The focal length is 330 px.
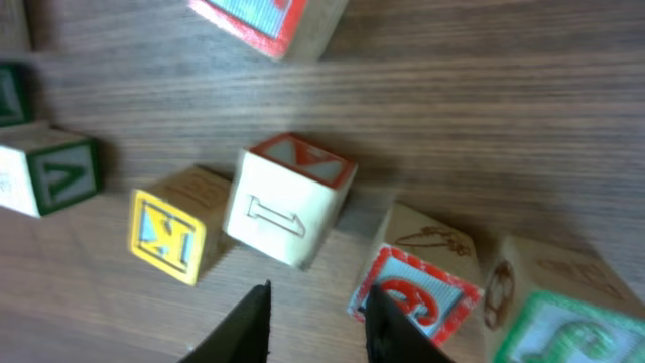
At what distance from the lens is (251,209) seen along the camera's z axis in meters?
0.10

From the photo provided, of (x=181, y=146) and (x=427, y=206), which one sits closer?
(x=427, y=206)

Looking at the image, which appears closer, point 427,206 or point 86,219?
point 427,206

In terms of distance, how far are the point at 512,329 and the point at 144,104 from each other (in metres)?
0.15

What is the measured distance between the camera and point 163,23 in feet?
0.40

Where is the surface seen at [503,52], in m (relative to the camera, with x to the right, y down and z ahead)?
(0.052, -0.036, 0.092)

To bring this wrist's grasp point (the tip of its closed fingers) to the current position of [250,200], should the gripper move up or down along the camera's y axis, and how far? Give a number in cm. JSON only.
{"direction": "up", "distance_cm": 2.9}

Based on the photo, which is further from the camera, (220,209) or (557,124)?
(220,209)

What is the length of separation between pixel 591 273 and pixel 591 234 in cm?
1.4

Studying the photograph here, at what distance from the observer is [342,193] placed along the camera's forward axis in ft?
0.33

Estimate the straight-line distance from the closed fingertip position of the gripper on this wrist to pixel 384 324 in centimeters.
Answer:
2.7

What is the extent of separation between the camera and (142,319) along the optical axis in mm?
187

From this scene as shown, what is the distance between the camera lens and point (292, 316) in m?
0.15

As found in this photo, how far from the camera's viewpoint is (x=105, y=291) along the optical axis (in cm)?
19.1

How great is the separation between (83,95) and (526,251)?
0.609 feet

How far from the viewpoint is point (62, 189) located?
0.14m

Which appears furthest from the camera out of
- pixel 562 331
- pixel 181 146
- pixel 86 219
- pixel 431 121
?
pixel 86 219

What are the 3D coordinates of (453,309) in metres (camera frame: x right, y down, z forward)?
(0.036, 0.034, 0.087)

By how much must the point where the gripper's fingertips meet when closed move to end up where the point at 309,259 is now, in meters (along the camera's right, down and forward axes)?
(-0.003, -0.011, 0.005)

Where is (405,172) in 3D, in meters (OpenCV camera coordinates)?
(0.029, -0.003, 0.111)

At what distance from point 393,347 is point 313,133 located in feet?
0.24

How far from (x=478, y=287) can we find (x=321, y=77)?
0.08 meters

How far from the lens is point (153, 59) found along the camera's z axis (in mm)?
128

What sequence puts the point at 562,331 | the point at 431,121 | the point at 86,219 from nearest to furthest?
the point at 562,331 < the point at 431,121 < the point at 86,219

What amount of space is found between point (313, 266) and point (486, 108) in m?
0.09

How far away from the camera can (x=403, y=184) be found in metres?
0.11

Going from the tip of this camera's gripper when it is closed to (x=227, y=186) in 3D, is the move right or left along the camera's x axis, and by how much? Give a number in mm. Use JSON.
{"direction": "left", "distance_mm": 37}
